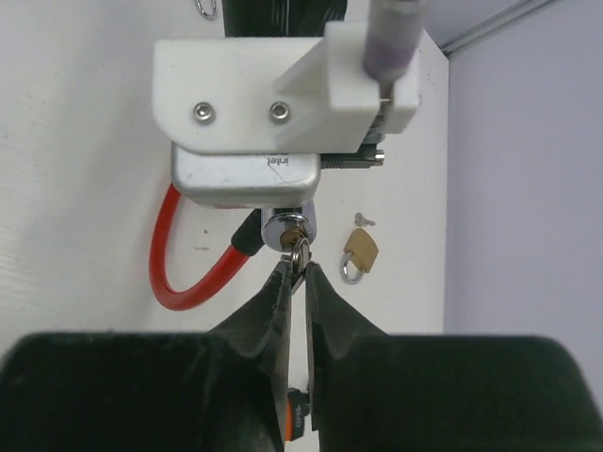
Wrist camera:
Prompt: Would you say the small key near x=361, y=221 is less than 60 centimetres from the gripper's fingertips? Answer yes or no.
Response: Yes.

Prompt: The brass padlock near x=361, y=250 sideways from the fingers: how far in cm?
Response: Right: 7.7 centimetres.

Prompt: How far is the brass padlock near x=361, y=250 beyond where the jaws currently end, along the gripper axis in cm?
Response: 20.2 centimetres.

